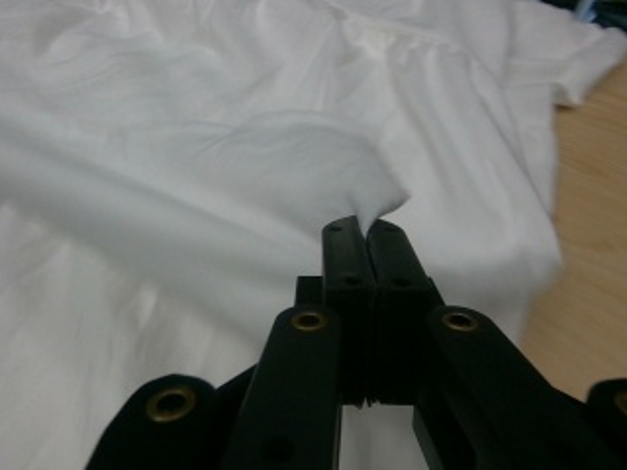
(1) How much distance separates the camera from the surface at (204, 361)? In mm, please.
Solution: 203 millimeters.
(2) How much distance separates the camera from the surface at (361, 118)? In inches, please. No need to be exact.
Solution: 12 inches.
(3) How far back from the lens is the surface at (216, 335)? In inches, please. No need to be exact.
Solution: 8 inches.
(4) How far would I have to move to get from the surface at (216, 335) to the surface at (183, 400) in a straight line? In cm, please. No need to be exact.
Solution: 16 centimeters.
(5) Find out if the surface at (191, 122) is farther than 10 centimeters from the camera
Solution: Yes.
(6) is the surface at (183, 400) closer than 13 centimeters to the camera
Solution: Yes.
